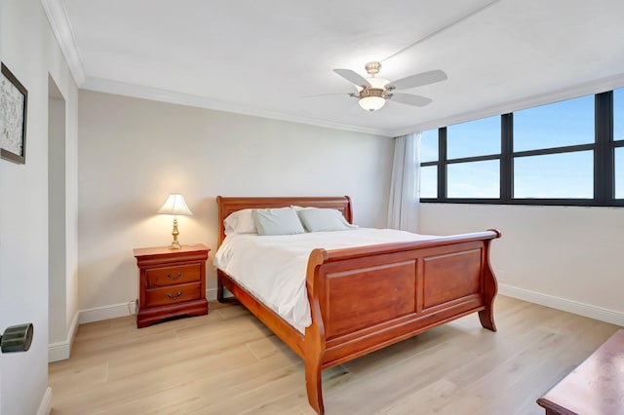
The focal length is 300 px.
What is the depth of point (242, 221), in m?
3.43
